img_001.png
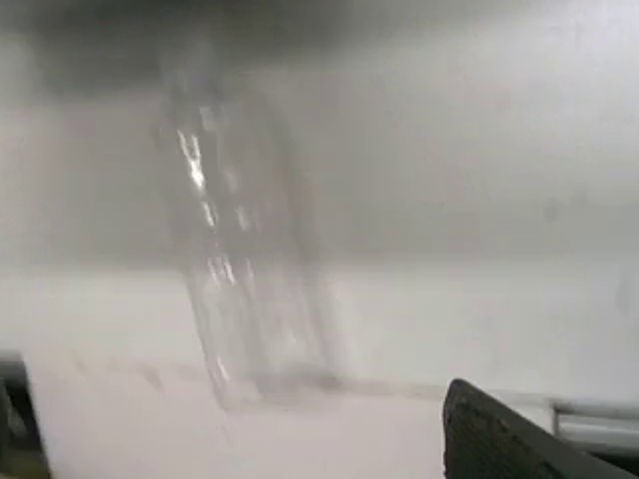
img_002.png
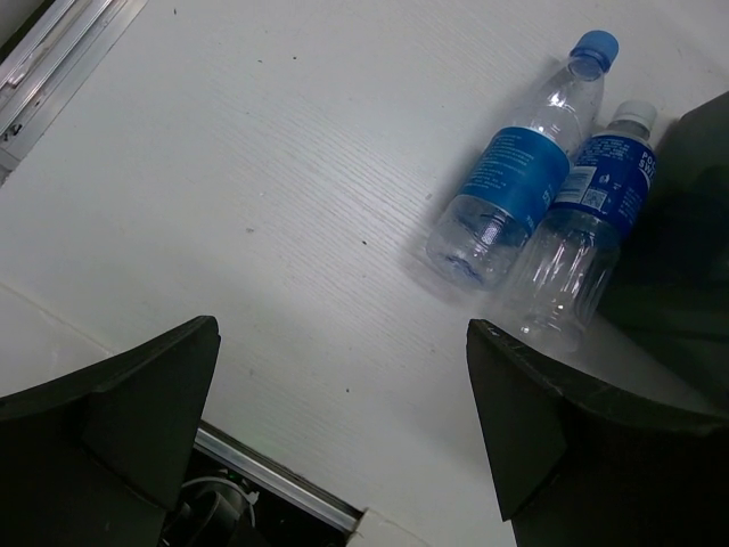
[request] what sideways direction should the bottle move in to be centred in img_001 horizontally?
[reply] Right
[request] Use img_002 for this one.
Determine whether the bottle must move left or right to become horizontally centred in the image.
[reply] Left
